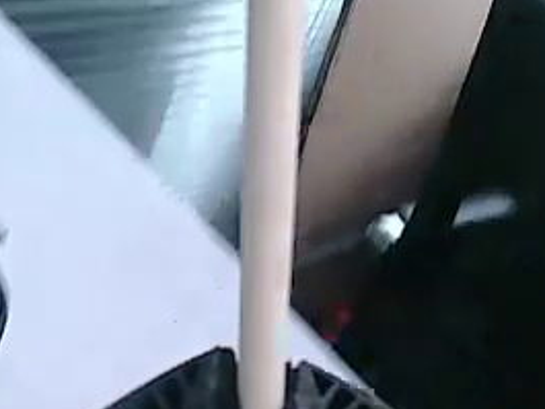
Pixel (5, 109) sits 59.2 centimeters from the camera.
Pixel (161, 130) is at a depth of 112.9 centimeters.
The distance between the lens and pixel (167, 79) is 108.7 centimeters.
